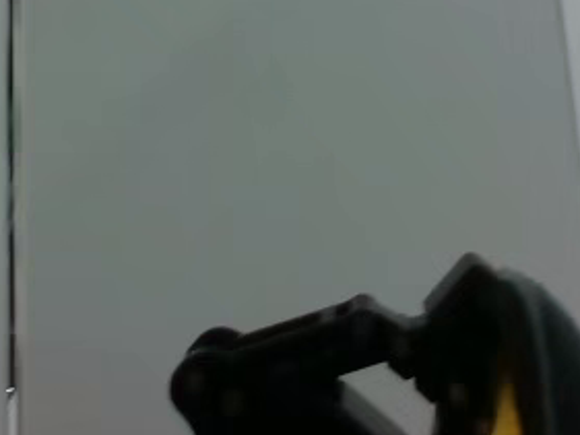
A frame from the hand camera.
1. the depth at the point at (453, 178)?
[1] 33 in
[2] 15 in
1
2. Q: distance between the point at (453, 178) and the point at (531, 147)?
[1] 3 in
[2] 6 in
[3] 12 in
1
3. how far is it the point at (287, 165) to the point at (226, 122)
[1] 4 in
[2] 2 in
2
4. What's the range from the camera to the point at (287, 165)?
[1] 17 in
[2] 31 in
2
5. Is it more than 40 in from the camera to the point at (75, 44)?
[1] No
[2] Yes
1
